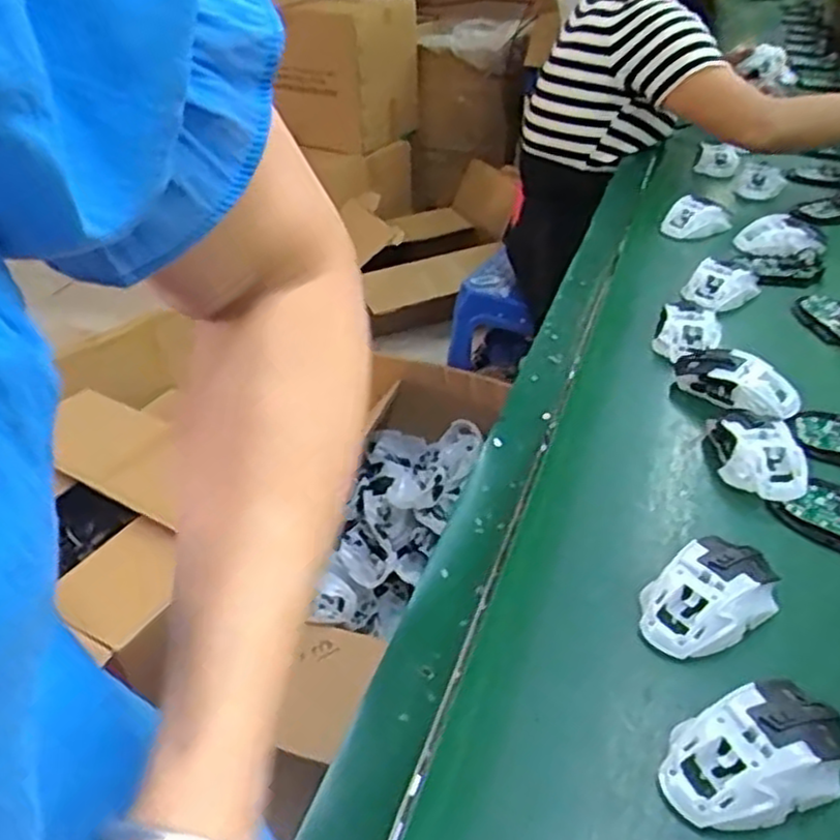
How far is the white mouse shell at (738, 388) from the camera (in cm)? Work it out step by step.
Edges: (673, 370), (798, 393)
Actual size ≈ 12.2 cm
Size in the image = √((798 − 673)² + (393 − 370)²) = 127 px
Focal length ≈ 770 px
Distance from the camera = focal length × actual size ÷ size in the image = 770 × 12.2 ÷ 127 = 74.0 cm
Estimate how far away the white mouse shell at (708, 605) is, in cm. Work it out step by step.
Edges: (638, 603), (777, 603)
Actual size ≈ 9.7 cm
Size in the image = 777 − 638 = 139 px
Distance from the camera = focal length × actual size ÷ size in the image = 770 × 9.7 ÷ 139 = 53.7 cm
